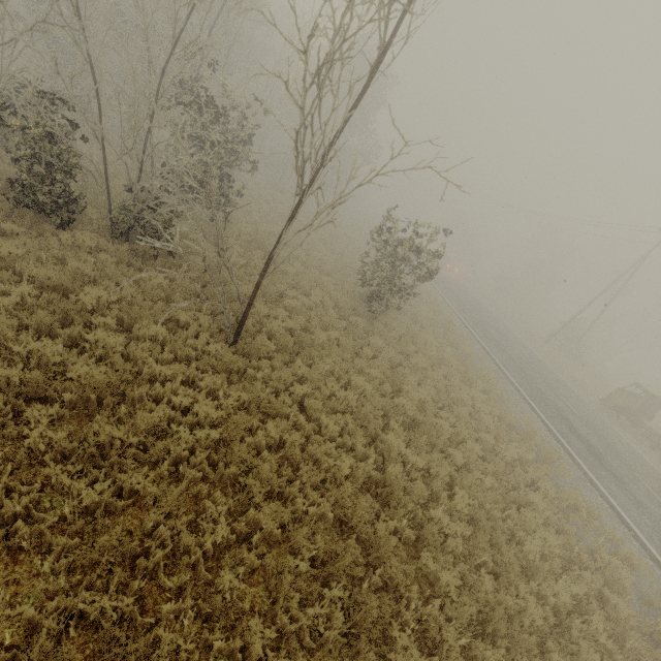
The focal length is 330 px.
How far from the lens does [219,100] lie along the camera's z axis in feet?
63.6

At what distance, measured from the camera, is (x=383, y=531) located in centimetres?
594

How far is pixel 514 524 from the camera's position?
818 centimetres

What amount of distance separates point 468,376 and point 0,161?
18.8m

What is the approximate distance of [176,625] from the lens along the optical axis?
3682 millimetres

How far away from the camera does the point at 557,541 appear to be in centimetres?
781

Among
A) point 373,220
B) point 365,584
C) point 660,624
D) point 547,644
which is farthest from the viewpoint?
point 373,220

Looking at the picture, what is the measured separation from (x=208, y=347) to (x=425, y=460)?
611cm

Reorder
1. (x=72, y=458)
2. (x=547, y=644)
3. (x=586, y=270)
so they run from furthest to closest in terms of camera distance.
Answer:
(x=586, y=270), (x=547, y=644), (x=72, y=458)

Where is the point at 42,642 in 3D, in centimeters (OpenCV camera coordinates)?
(-275, 299, 316)

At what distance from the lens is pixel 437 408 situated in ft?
38.4

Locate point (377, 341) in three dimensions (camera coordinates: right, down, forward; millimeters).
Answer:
(1788, 413, 12578)

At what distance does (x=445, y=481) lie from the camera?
866 centimetres

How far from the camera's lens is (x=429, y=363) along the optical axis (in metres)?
13.2

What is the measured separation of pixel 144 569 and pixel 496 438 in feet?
35.8

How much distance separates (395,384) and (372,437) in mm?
2825

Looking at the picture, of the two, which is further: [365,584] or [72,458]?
[365,584]

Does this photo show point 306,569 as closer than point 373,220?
Yes

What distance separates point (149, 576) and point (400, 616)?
386 centimetres

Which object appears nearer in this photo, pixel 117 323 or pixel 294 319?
pixel 117 323

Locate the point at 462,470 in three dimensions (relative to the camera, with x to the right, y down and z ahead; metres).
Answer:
(3.51, 3.72, 8.80)

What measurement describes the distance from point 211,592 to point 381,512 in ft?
11.9

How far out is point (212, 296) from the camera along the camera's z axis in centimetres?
1018
